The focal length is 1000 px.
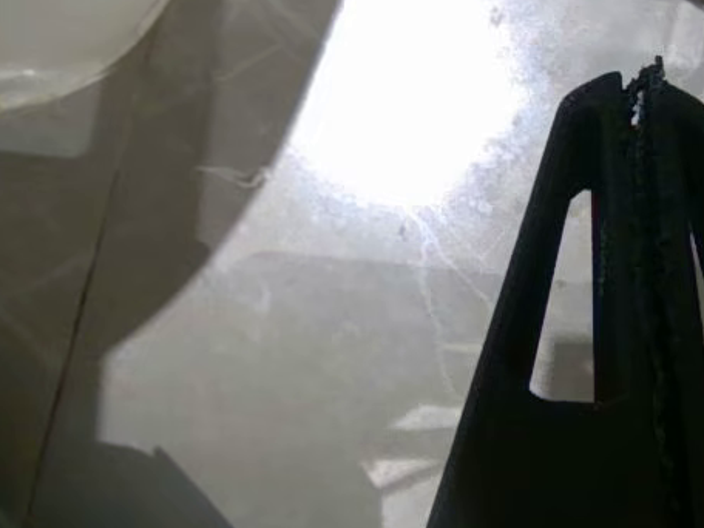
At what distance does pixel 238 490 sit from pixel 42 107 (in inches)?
9.88

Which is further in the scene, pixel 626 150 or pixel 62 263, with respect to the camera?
pixel 62 263

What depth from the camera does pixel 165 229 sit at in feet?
2.009

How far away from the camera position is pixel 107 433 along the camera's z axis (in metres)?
0.626

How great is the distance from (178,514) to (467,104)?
29.1 cm

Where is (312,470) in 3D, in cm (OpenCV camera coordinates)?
(-2.1, 11.8, 61.0)

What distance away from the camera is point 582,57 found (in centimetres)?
56.8

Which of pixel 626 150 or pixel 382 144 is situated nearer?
pixel 626 150

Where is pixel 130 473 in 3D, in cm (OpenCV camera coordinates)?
(-12.5, 11.8, 62.5)

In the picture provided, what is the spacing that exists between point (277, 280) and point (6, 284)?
0.157m

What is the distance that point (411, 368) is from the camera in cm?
59.8

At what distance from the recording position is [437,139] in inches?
23.04

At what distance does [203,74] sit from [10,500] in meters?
0.270

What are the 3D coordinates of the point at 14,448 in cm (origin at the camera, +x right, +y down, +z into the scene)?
(-19.1, 10.3, 63.4)

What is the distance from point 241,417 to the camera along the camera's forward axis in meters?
0.614

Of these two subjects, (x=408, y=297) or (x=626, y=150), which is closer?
(x=626, y=150)

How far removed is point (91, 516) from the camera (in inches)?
24.78

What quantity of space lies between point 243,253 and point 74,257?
9.8cm

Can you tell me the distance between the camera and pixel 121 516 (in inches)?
24.68

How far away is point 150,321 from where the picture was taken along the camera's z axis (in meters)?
0.618
